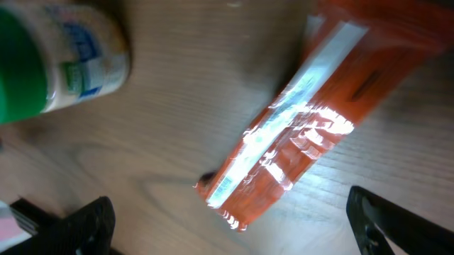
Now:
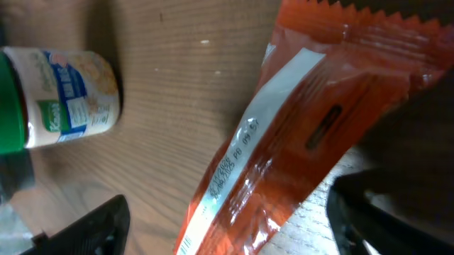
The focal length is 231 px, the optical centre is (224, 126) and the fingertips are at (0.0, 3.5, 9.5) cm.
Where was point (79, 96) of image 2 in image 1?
[96, 57]
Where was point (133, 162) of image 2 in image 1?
[143, 120]
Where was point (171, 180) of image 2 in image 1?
[186, 135]
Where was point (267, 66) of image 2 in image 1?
[316, 38]
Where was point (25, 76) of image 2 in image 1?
[44, 37]
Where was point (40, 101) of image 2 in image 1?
[62, 63]
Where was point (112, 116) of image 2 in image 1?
[122, 76]
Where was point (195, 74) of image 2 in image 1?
[218, 35]
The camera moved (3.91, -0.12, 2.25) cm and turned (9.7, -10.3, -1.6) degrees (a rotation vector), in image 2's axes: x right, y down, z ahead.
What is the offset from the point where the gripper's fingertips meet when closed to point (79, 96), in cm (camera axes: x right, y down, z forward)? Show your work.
Same point in image 1: (96, 57)
Lens distortion: small
With the camera's turn undone = (96, 57) rotated by (-9.7, 10.3, 1.6) degrees = (150, 99)
Disparity in x = 150 - 79 = 71 px
Pixels from centre = 150 - 224 = -74 px
Depth = (focal length × move right - pixels from centre × move ahead) / disparity = (231 × 3.91 - (-74) × 2.25) / 71 = (903.21 - (-166.5)) / 71 = 1069.71 / 71 = 15.1 cm
Right of the camera = (x - centre x) × depth / focal length = (79 - 224) × 15.1 / 231 = -9.5 cm
Down from the camera = (y - centre y) × depth / focal length = (96 - 126) × 15.1 / 231 = -2.0 cm
From the fingertips = (right, down, depth) - fingertips = (-9.5, -2.0, 15.1) - (0.0, 3.5, 9.5) = (-9.5, -5.5, 5.6) cm
Between the fingers? no
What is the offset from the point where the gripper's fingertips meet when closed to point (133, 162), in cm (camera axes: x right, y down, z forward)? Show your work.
Same point in image 1: (143, 120)
Lens distortion: small
With the camera's turn undone = (143, 120) rotated by (-9.7, 10.3, 1.6) degrees = (187, 157)
Disparity in x = 187 - 133 = 54 px
Pixels from centre = 187 - 224 = -37 px
Depth = (focal length × move right - pixels from centre × move ahead) / disparity = (231 × 3.91 - (-37) × 2.25) / 54 = (903.21 - (-83.25)) / 54 = 986.46 / 54 = 18.3 cm
Right of the camera = (x - centre x) × depth / focal length = (133 - 224) × 18.3 / 231 = -7.2 cm
Down from the camera = (y - centre y) × depth / focal length = (162 - 126) × 18.3 / 231 = 2.9 cm
From the fingertips = (right, down, depth) - fingertips = (-7.2, 2.9, 18.3) - (0.0, 3.5, 9.5) = (-7.2, -0.6, 8.8) cm
Between the fingers? no
